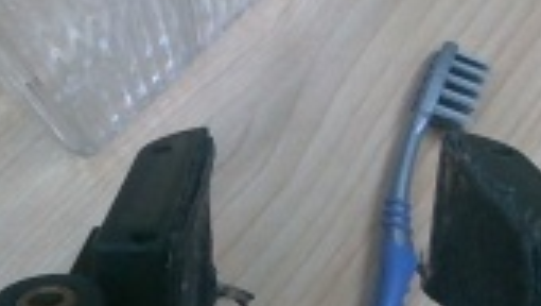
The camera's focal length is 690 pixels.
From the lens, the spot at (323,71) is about 0.226 m away.
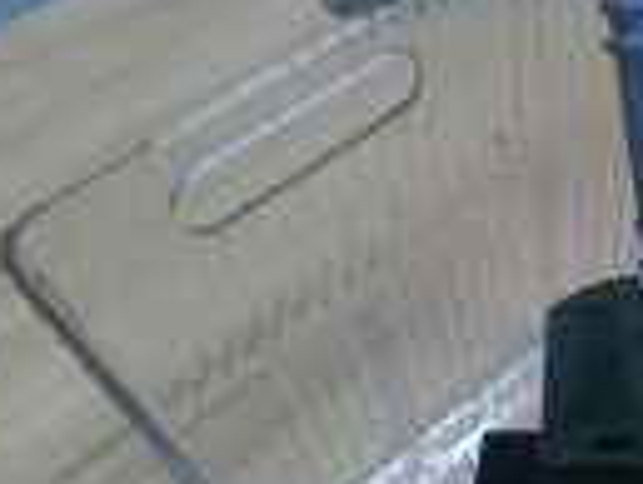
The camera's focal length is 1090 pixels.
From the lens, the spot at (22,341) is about 0.326 m away.
